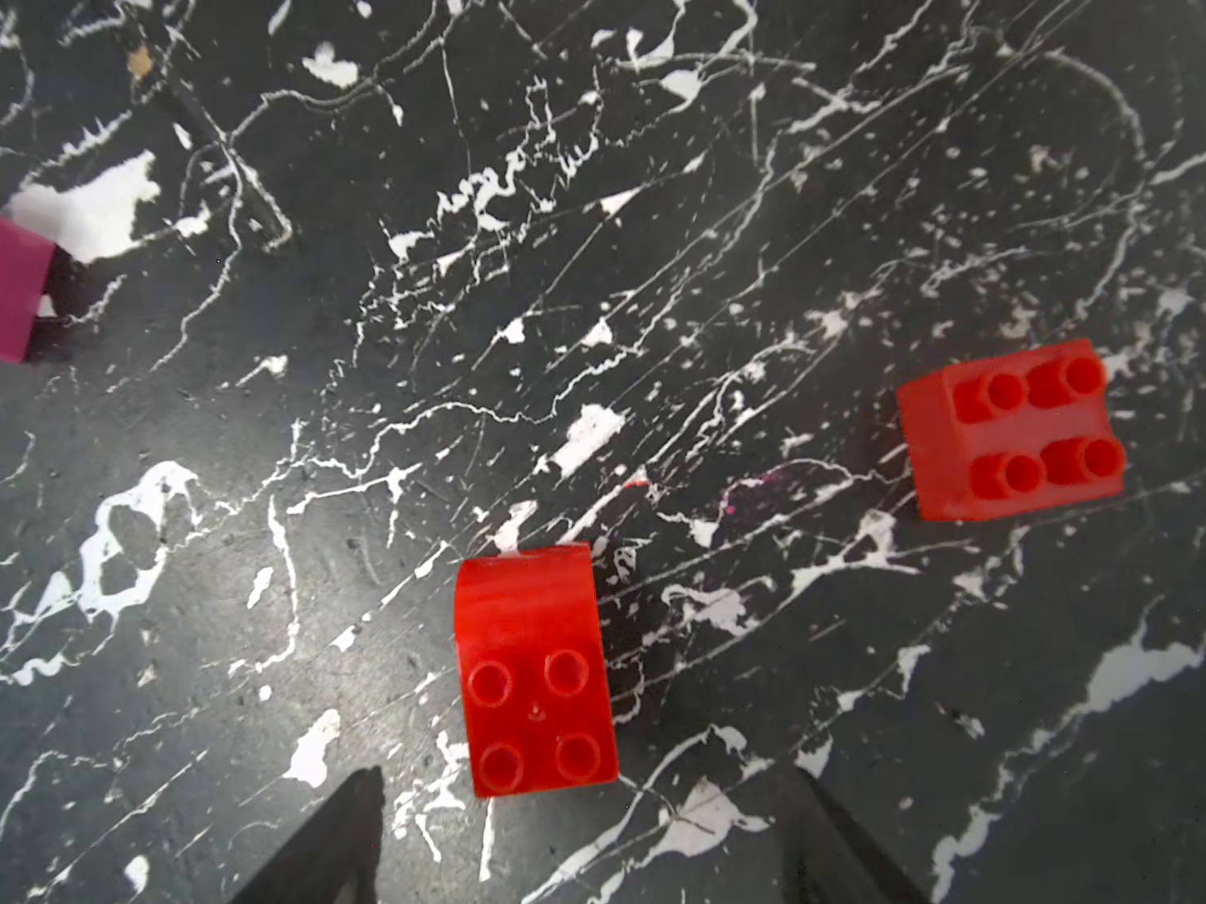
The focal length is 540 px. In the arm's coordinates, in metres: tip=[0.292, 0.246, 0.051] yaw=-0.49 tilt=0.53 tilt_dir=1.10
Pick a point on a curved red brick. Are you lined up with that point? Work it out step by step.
Curved red brick: at (536, 677)
Spot straight below the gripper: (585, 799)
Error right in the picture ≈ -0.009 m
Error up in the picture ≈ 0.020 m
Picture right, in the arm's axes = (cos(yaw), sin(yaw)) = (cos(-0.49), sin(-0.49)) = (0.882, -0.471)
Picture up, in the arm's axes = (-sin(yaw), cos(yaw)) = (0.471, 0.882)
Move = error right × picture right + error up × picture up = -0.009 × (0.882, -0.471) + 0.020 × (0.471, 0.882) = (0.001, 0.022) m
Target = tip + move = (0.292, 0.246) + (0.001, 0.022) = (0.293, 0.268) m
Distance to move = √(0.001² + 0.022²) = 0.022 m
Lined up (within 0.02 m)? 0.022 ≥ 0.02, so no
